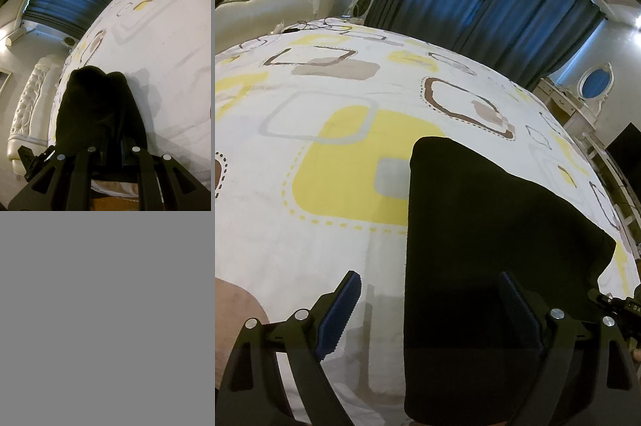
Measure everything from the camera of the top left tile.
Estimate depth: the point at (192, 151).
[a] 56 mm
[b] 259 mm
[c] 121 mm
a
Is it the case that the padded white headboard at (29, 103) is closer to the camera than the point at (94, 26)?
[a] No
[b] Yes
a
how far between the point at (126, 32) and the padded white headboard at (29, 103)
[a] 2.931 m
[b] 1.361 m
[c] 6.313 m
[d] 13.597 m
b
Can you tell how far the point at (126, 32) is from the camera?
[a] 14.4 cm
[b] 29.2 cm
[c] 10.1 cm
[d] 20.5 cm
d
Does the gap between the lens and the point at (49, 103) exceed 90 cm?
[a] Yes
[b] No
a
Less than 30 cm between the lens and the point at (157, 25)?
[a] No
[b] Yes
b
